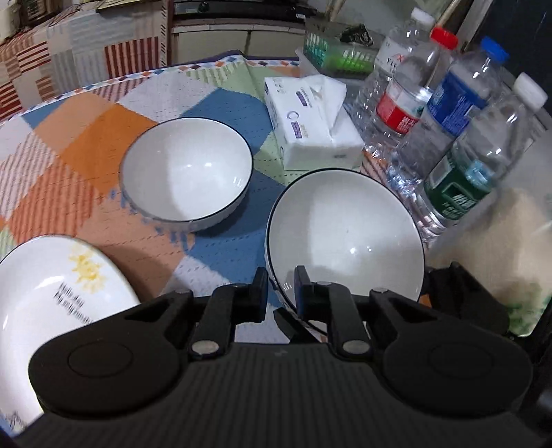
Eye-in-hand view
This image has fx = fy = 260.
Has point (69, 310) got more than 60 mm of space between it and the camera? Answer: Yes.
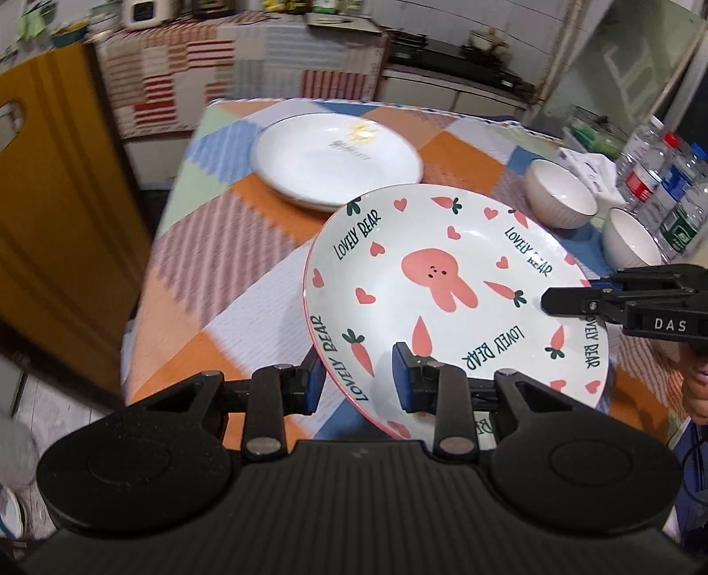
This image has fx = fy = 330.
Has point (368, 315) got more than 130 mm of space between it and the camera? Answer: Yes.
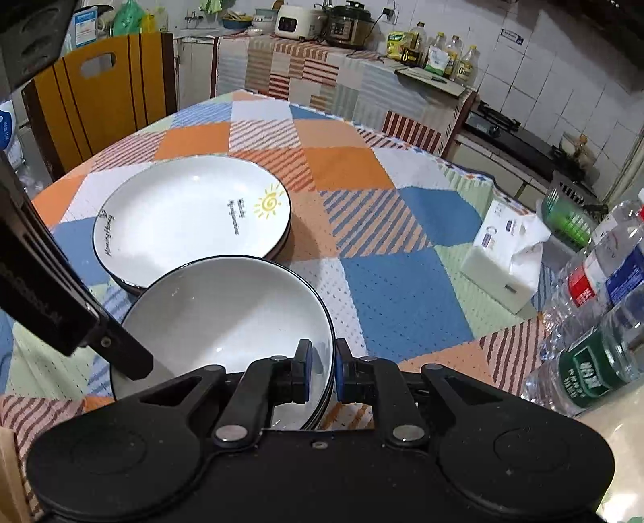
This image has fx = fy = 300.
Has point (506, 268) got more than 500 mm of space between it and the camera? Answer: No.
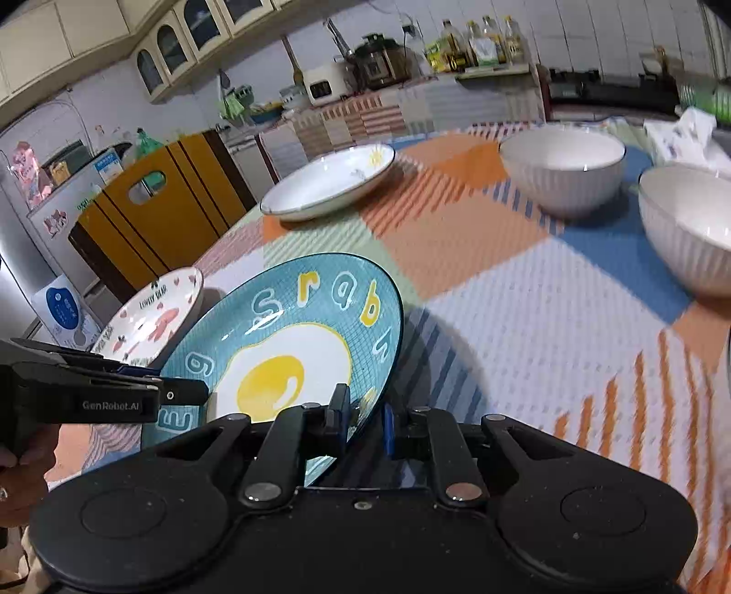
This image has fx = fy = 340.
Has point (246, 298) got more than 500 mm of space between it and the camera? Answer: No.
